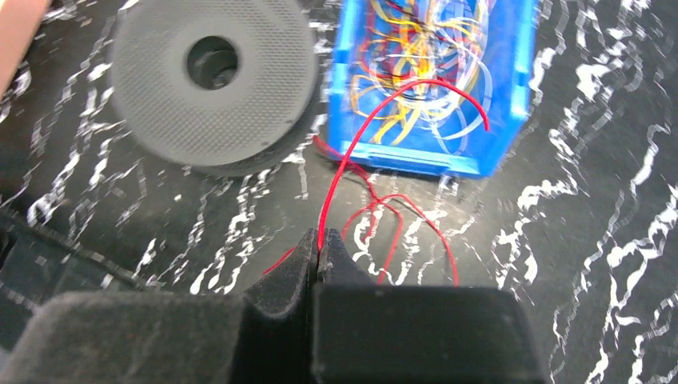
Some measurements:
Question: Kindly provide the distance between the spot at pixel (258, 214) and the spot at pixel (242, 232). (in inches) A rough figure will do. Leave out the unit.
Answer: 1

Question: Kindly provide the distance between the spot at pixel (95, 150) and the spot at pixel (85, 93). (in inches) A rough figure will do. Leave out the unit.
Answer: 3

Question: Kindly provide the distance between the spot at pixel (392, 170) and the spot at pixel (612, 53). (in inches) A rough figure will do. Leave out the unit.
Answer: 11

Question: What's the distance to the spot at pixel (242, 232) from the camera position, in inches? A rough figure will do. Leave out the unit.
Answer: 15

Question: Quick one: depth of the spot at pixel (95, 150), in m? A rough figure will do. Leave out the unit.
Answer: 0.39

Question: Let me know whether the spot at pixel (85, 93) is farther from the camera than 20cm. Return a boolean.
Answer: True

